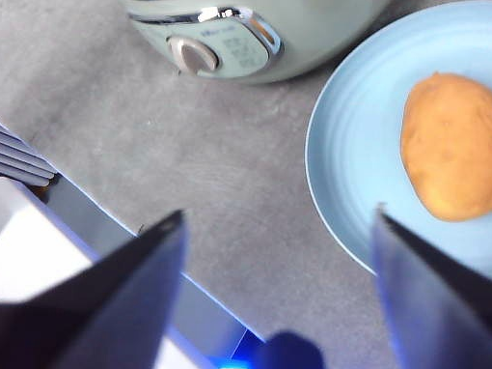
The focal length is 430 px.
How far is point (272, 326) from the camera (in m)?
0.304
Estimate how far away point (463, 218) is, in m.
0.235
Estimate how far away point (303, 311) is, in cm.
29.9
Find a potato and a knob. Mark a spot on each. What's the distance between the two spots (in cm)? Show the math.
Potato: pixel (457, 132), depth ≈ 23.9 cm
Knob: pixel (193, 56), depth ≈ 31.4 cm
Offset in the image plane ≈ 16.9 cm
Depth offset = 31.4 − 23.9 = 7.5 cm
Straight-line distance = √(offset in the image plane² + depth offset²) = √(16.9² + 7.5²) = 18.5 cm
